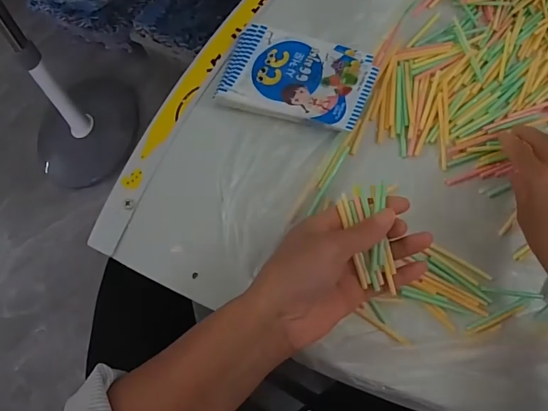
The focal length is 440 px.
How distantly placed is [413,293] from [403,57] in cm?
20.0

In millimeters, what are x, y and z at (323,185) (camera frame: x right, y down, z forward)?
(36, -15, 319)

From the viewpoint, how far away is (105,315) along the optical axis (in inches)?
20.16

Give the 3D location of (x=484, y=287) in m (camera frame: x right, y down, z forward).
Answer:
(0.162, 0.063, 0.308)

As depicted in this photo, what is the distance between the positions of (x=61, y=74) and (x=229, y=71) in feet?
2.839

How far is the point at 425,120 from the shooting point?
33.3 cm

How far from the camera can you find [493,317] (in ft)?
0.987

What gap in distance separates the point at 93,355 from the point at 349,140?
38.5 centimetres

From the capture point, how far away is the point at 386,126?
0.335 meters

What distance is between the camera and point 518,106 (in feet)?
1.133

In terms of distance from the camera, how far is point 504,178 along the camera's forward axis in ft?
1.076

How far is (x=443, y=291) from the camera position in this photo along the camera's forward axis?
302mm

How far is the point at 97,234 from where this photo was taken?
1.015 ft

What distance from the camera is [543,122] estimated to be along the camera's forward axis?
1.145ft

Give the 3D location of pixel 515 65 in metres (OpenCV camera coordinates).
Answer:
(0.217, -0.143, 0.357)
